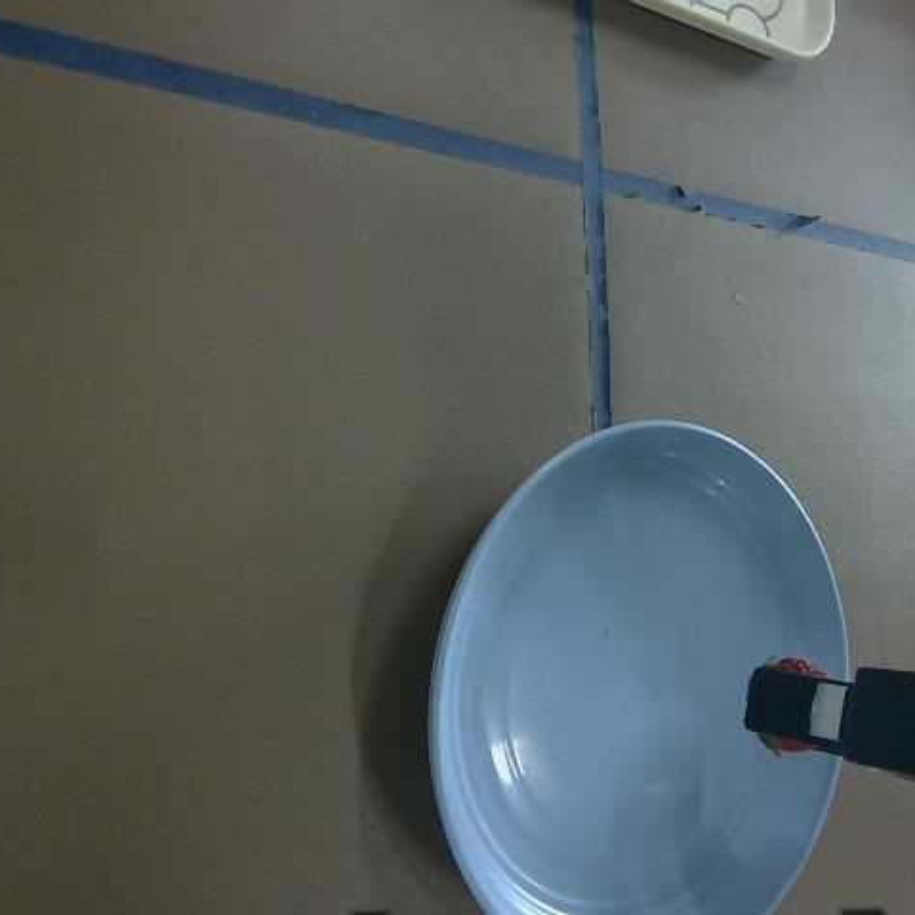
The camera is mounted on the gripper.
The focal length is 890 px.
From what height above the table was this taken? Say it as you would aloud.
Two hundred seventy-two millimetres.

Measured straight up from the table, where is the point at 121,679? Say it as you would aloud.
Zero millimetres.

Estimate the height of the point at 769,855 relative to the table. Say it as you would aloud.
Twenty millimetres.

